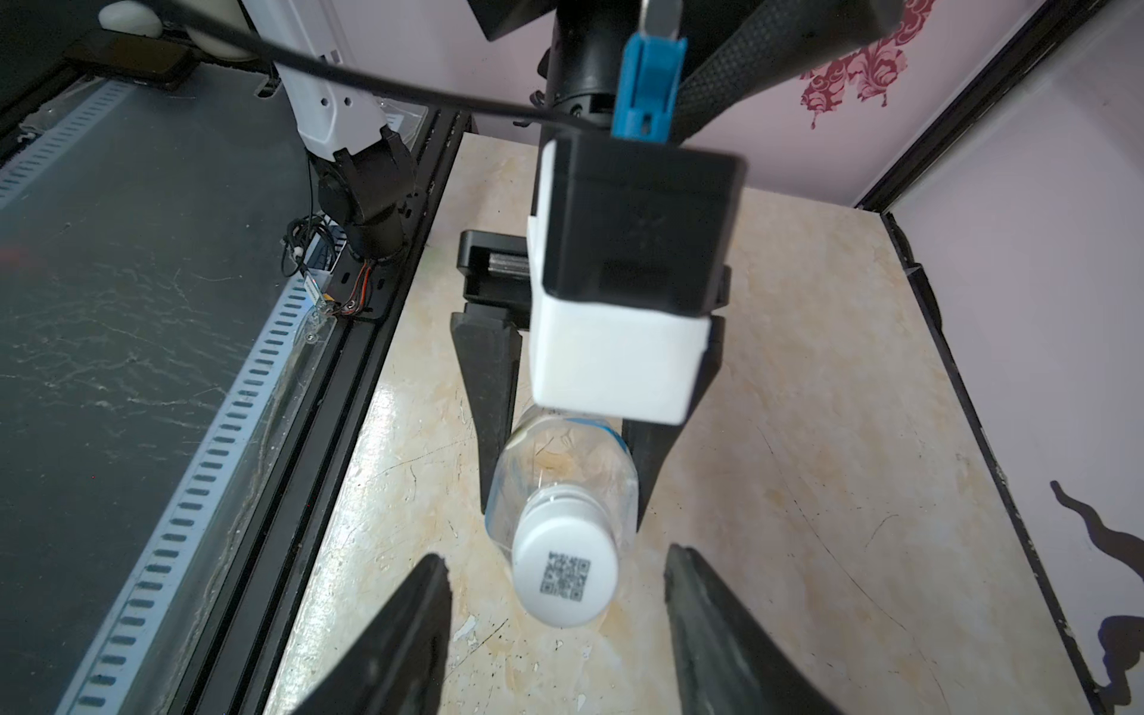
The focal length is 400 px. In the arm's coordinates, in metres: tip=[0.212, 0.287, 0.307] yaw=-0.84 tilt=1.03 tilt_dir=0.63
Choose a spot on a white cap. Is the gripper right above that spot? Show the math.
White cap: pixel (566, 559)
Where the gripper would land: (551, 576)
Gap right in the image: about 0.004 m
Gap up in the image: about 0.003 m
Image right, in the arm's axes = (cos(yaw), sin(yaw)) = (cos(-0.84), sin(-0.84)) = (0.667, -0.745)
Image up, in the arm's axes = (-sin(yaw), cos(yaw)) = (0.745, 0.667)
Move = gap right * image right + gap up * image up = 0.004 * (0.667, -0.745) + 0.003 * (0.745, 0.667) = (0.005, -0.001) m
New position = tip + move = (0.212, 0.287) + (0.005, -0.001) = (0.217, 0.286) m
Length of the move = sqrt(0.005^2 + (-0.001)^2) = 0.005 m
Lined up (within 0.02 m)? 0.005 < 0.02, so yes
